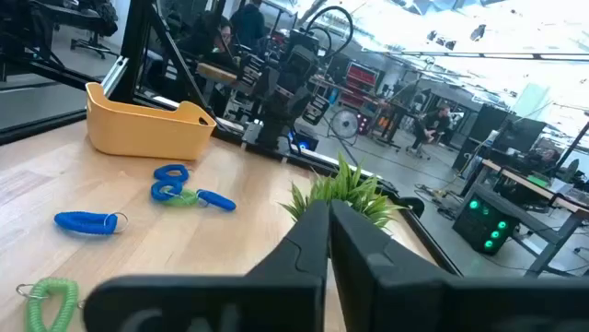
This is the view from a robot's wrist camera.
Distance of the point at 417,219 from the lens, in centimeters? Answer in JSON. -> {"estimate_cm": 68.0}
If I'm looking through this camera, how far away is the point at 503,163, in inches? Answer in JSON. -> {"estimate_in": 124.0}
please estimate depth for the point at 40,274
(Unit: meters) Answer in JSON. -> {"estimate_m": 0.256}
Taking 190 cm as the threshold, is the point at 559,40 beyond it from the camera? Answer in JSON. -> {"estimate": true}
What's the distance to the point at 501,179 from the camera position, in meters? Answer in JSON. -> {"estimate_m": 3.182}
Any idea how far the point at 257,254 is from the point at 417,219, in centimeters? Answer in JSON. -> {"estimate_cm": 43.9}
